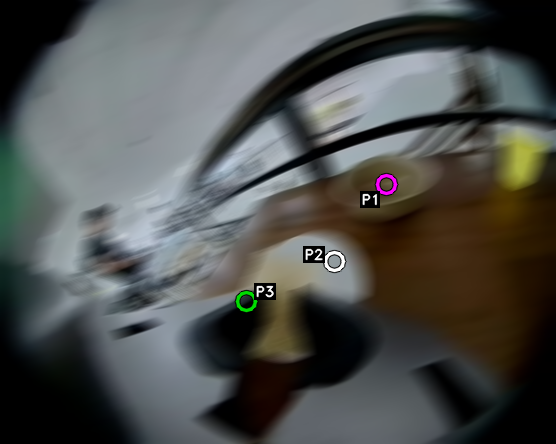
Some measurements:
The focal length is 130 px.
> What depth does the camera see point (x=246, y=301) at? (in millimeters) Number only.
77
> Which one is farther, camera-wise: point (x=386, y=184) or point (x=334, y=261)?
point (x=386, y=184)
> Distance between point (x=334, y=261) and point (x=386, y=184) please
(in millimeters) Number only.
143
